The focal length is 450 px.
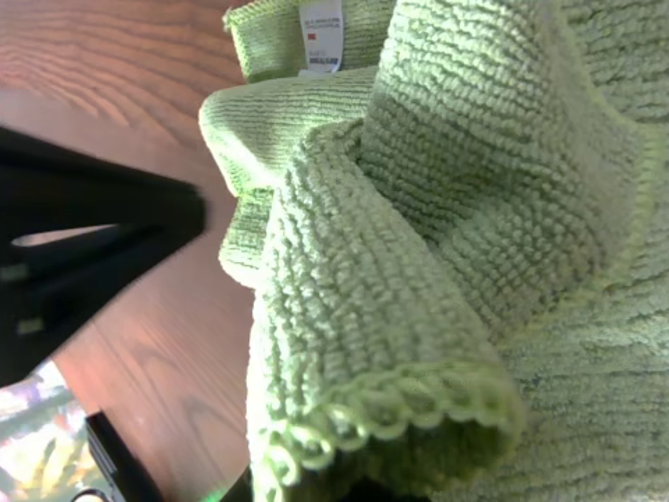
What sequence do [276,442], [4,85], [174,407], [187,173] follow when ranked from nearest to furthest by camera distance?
[276,442] → [187,173] → [174,407] → [4,85]

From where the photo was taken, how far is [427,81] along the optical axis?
9.1cm

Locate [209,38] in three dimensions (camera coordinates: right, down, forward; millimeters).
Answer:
(-66, -112, 235)

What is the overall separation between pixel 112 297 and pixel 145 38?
8.30 inches

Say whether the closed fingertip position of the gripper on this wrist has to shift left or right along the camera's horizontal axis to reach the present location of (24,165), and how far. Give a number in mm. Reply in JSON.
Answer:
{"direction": "left", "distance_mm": 78}

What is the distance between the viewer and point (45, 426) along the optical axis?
1129 millimetres

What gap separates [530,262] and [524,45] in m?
0.039

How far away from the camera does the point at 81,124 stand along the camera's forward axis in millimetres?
402

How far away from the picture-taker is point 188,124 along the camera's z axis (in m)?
0.268

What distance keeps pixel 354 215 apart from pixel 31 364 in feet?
0.356

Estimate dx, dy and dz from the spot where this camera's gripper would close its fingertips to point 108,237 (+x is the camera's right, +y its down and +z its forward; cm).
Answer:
(-7.3, -3.9, 5.5)

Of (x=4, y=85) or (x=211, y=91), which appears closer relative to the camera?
(x=211, y=91)

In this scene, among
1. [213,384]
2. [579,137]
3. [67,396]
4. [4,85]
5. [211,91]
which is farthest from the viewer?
[67,396]

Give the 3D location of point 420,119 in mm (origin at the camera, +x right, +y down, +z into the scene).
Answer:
(17, -27, 93)

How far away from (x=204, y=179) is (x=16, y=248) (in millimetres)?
168

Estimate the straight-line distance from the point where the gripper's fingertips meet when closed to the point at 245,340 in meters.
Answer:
0.187

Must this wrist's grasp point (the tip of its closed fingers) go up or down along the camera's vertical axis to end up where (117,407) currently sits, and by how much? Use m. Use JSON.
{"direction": "down", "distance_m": 0.148}

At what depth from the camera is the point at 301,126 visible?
154 millimetres

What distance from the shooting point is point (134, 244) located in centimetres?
14.8

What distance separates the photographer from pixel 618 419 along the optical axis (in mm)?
100

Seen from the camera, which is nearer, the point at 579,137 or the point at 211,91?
the point at 579,137

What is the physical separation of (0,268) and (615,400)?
143mm

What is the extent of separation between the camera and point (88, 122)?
0.385 meters

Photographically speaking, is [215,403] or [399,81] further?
[215,403]

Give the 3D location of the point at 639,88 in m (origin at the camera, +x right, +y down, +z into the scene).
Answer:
(0.060, -0.032, 0.091)

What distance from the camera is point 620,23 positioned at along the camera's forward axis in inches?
3.48
